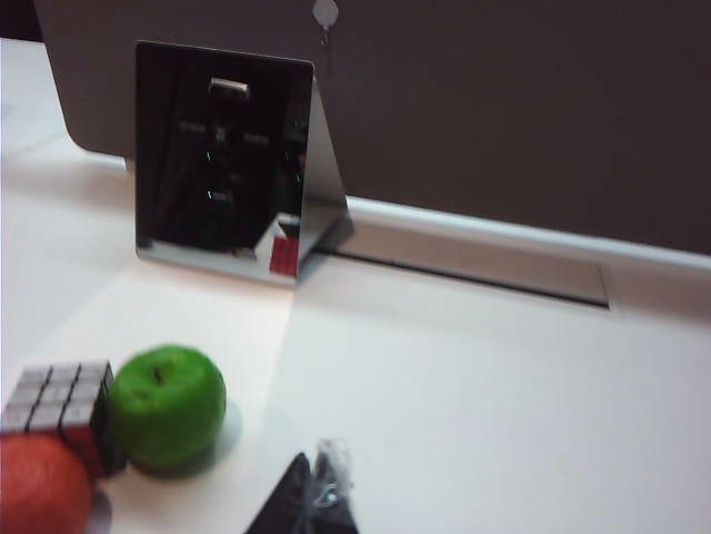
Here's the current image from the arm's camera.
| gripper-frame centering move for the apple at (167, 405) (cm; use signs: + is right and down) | (-12.2, 16.9) |
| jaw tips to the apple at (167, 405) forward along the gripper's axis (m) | 0.170 |
